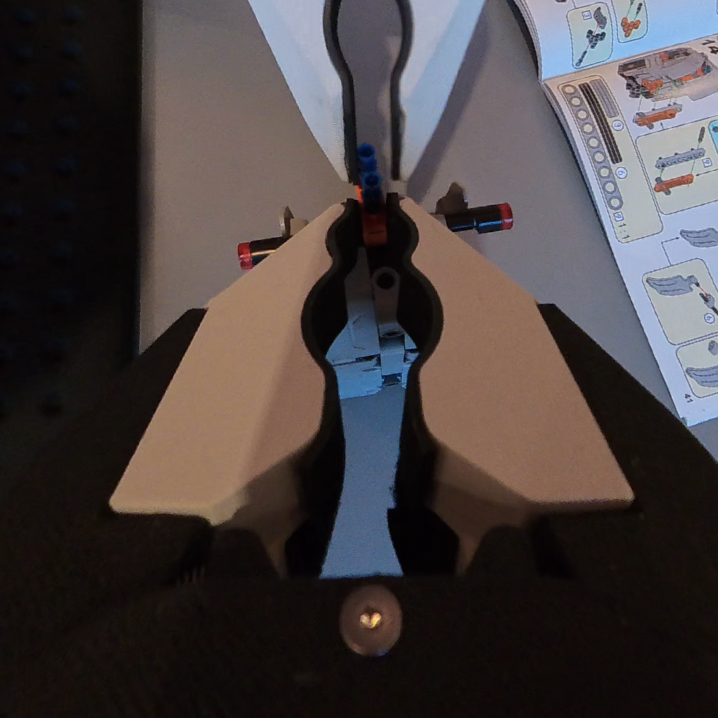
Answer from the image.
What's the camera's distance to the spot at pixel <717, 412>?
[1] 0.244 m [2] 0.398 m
1

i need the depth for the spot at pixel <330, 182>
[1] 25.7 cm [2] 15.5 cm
1

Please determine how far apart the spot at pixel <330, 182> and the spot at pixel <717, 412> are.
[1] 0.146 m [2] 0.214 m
2

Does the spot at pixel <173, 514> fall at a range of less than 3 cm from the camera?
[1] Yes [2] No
2

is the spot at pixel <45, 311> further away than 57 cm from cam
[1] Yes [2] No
2

